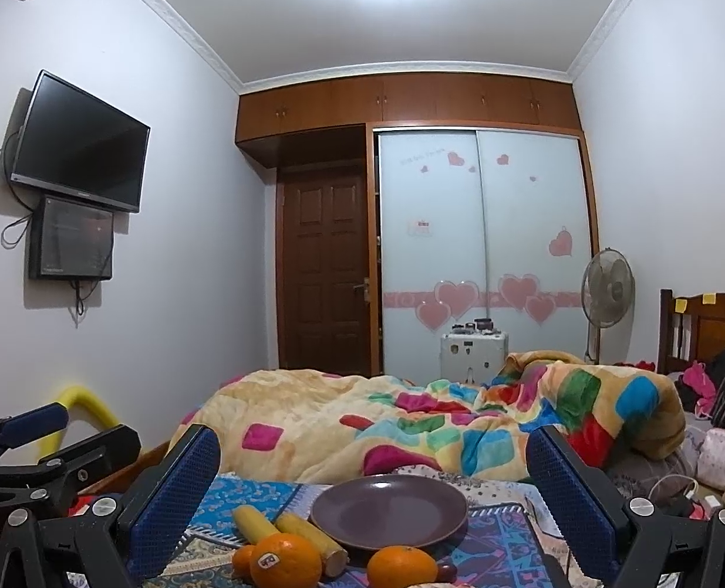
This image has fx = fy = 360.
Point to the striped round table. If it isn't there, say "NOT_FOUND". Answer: NOT_FOUND
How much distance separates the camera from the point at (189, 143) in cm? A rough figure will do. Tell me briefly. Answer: Around 190 cm.
